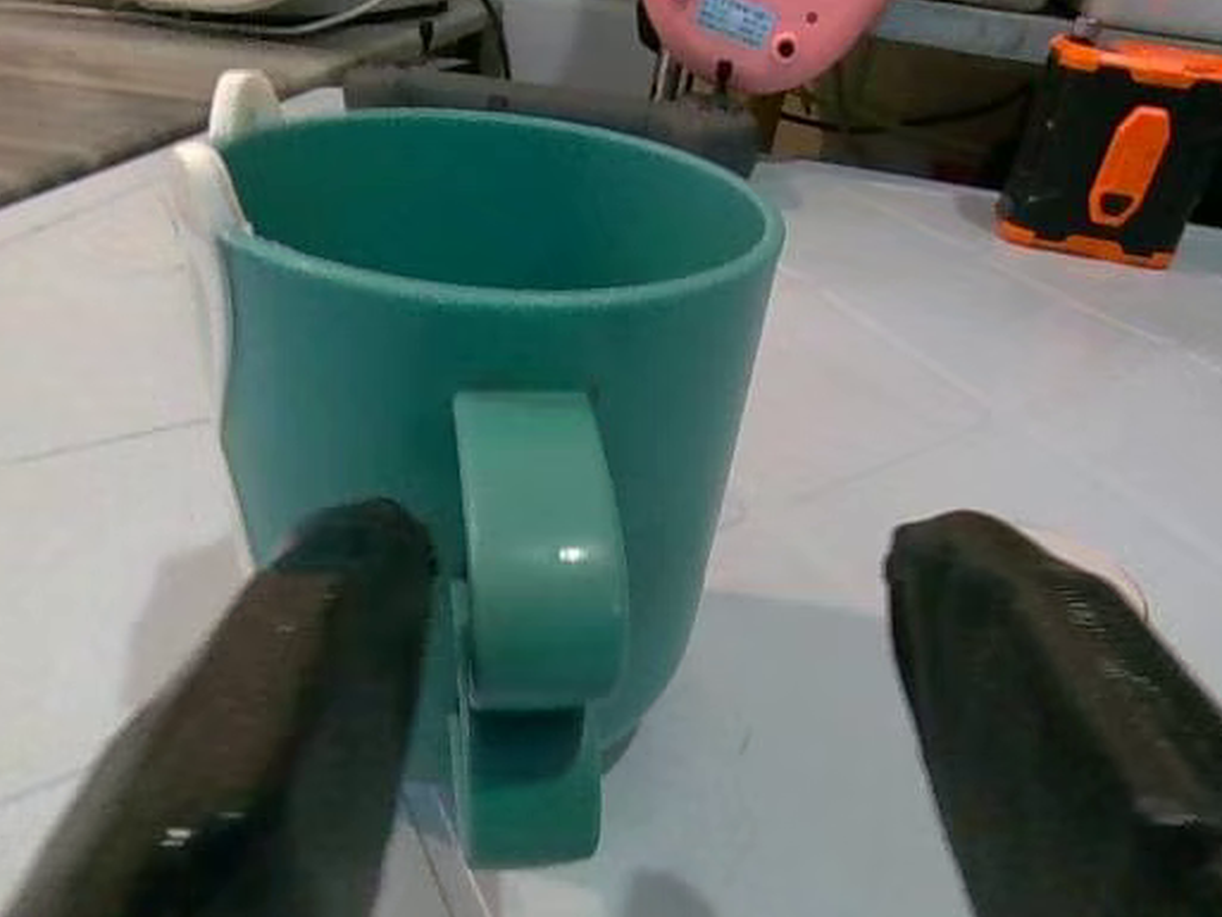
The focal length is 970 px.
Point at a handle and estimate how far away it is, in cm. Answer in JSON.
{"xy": [544, 603], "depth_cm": 8.9}
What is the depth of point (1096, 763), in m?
0.064
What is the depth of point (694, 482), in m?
0.137
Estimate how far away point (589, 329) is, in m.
0.107
